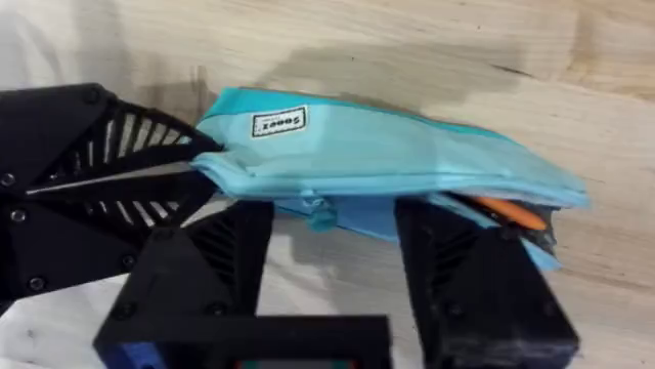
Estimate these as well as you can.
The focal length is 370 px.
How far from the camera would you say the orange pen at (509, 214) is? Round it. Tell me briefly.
Looking through the camera, the orange pen at (509, 214) is about 9 inches away.
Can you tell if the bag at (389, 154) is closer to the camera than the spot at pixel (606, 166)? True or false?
true
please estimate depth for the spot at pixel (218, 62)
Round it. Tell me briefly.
Measured from the camera, the spot at pixel (218, 62) is 10 inches away.
